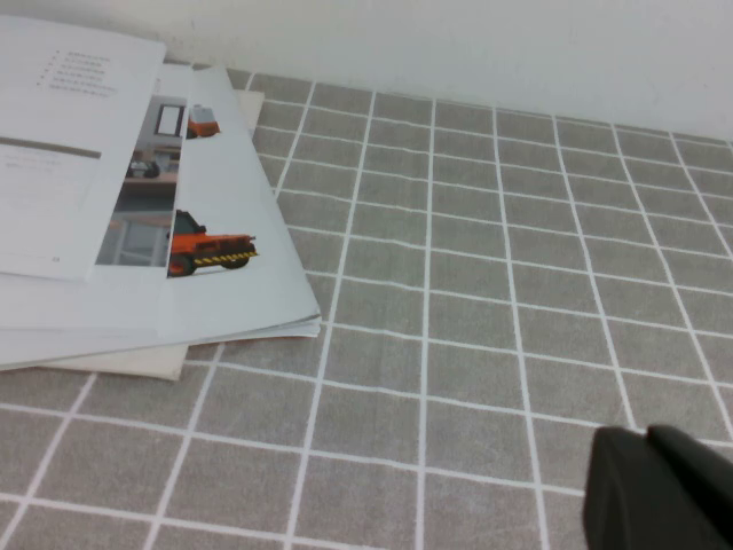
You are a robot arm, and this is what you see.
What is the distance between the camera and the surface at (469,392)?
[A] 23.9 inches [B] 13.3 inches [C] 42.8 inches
B

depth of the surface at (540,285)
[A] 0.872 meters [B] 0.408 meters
B

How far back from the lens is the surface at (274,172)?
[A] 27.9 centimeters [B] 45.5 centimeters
B

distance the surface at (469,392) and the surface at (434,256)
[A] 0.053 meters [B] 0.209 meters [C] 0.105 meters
C

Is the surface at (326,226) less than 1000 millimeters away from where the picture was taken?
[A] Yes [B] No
A

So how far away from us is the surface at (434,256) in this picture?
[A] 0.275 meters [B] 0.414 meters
B

